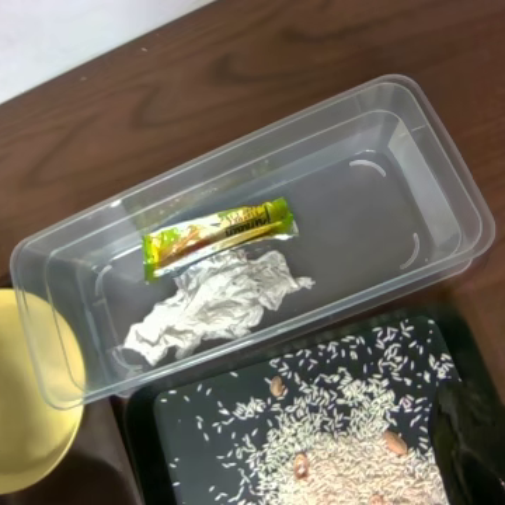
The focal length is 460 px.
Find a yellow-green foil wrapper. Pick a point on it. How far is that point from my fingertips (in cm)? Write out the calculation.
Where the fingertips would meet: at (198, 417), depth: about 9.5 cm
Yellow-green foil wrapper: at (183, 243), depth: about 39.9 cm
Forward = object depth - fingertip depth = 39.9 - 9.5 = 30.4 cm
Right of the fingertips: about -1.4 cm
Down from the fingertips: about -4.1 cm
Total distance = sqrt(forward^2 + right^2 + down^2) = sqrt(30.4^2 + (-1.4)^2 + (-4.1)^2) = 30.7 cm
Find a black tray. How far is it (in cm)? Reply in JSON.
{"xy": [435, 320], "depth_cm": 35.4}
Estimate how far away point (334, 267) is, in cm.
38.0
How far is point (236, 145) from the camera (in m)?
0.34
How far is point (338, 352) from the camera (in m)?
0.37
